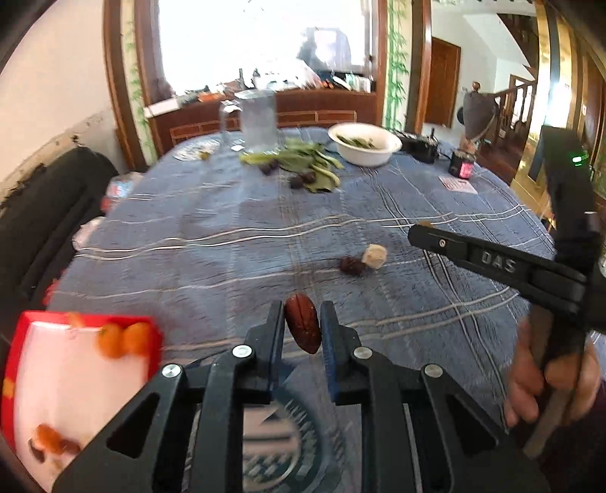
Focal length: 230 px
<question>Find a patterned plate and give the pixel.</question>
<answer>(280, 444)</answer>
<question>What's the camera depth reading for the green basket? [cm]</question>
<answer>No green basket in view, so I can't say.</answer>
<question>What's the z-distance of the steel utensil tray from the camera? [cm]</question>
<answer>I can't spot any steel utensil tray.</answer>
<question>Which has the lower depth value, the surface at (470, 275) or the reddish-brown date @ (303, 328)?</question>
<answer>Looks like the reddish-brown date @ (303, 328).</answer>
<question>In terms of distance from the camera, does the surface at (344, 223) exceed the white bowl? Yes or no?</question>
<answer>no</answer>
